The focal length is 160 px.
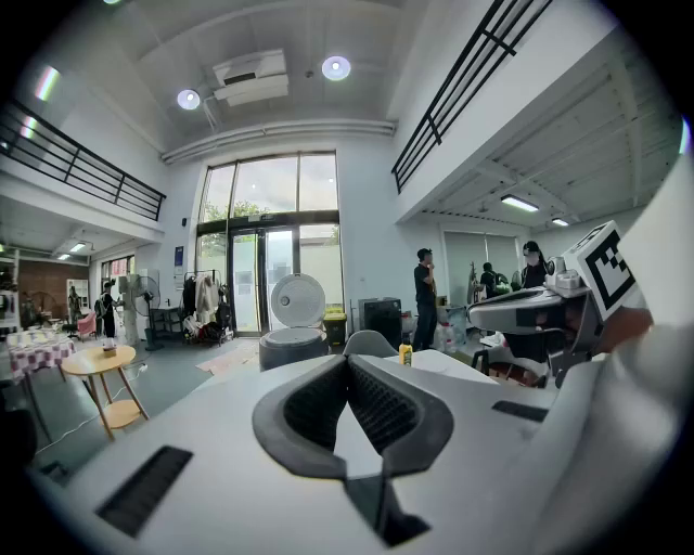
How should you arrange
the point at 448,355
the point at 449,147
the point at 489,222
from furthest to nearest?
the point at 489,222
the point at 448,355
the point at 449,147

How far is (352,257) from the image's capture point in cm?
353.9

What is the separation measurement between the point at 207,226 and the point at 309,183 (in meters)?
2.82

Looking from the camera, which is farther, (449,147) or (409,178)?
(409,178)

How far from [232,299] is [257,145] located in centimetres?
396.2

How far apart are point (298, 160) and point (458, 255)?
5.01 metres

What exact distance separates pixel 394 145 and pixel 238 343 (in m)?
6.10

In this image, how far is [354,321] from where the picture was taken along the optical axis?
3.12 metres

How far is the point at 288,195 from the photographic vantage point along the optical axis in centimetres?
372.6

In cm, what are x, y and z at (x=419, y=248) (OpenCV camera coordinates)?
(177.1, -63.9, 374.5)

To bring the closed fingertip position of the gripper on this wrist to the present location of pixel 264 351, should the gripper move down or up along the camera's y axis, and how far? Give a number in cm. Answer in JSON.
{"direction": "down", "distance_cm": 23.1}

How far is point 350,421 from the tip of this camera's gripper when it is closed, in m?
0.52

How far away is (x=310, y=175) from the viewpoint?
382.8 cm

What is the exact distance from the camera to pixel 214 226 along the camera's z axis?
3404mm

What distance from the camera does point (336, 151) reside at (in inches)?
145.70

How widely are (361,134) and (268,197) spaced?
9.846 feet

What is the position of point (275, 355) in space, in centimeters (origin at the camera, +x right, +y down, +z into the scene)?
(-24.7, 28.5, 53.1)

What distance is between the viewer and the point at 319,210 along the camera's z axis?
374.8cm

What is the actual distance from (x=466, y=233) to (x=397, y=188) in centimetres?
244.5

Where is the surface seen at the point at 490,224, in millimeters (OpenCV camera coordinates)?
(4606, -1601, 4118)

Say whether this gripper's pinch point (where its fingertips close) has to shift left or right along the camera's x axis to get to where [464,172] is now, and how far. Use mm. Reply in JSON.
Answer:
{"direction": "right", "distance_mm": 1522}

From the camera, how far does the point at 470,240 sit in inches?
160.55

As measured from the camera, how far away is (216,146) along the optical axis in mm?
2995

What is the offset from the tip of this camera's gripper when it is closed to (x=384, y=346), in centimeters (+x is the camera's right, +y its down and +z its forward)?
(30.7, 52.1, 114.3)

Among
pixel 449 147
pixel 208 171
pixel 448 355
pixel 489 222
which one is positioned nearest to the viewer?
pixel 449 147

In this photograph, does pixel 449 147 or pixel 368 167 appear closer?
pixel 449 147
